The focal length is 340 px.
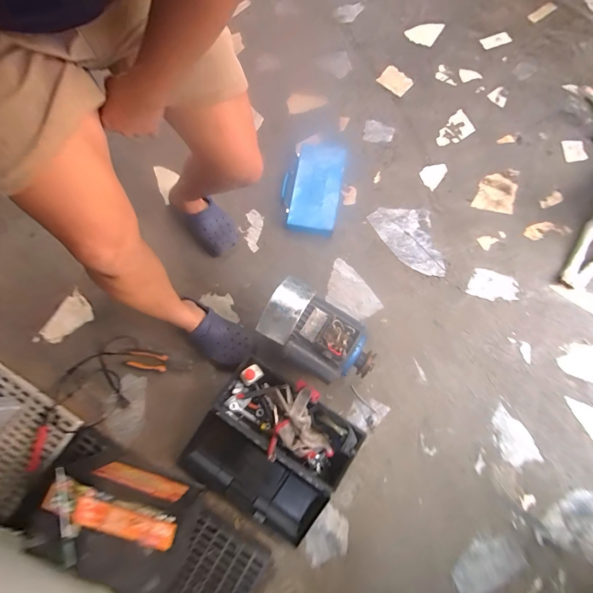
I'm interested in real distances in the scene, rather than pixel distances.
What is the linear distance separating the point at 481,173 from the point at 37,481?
5.433 ft

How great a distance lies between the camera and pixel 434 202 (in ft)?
3.805

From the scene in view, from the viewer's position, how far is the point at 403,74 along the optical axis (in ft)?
4.304

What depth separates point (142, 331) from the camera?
1.030m

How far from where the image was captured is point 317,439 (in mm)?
868

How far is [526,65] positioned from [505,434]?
137.6 centimetres

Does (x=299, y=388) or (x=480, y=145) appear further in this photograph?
(x=480, y=145)

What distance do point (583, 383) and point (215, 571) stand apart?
1.149m

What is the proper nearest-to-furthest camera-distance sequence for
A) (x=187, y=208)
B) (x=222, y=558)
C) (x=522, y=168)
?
(x=222, y=558) → (x=187, y=208) → (x=522, y=168)

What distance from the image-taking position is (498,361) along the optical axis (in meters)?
1.031

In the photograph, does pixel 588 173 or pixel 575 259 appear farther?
pixel 588 173

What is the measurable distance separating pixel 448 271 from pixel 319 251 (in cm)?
41.7

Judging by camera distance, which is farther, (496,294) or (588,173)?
(588,173)

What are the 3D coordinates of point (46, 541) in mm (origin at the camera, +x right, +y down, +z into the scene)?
(-526, 516, 722)

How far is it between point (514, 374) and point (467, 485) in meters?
0.347

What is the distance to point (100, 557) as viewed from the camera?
696mm

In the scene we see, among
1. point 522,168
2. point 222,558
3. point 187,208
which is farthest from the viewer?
point 522,168

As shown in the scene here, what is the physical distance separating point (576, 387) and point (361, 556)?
78.3 centimetres

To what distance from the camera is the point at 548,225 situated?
1.150 meters

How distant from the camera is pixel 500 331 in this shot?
104.5 cm

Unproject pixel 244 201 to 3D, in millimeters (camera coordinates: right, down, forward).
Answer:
(-176, -322, 1156)

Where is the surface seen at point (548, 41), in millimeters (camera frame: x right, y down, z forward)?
(1041, -1050, 1415)

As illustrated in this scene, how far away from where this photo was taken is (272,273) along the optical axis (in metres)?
1.084
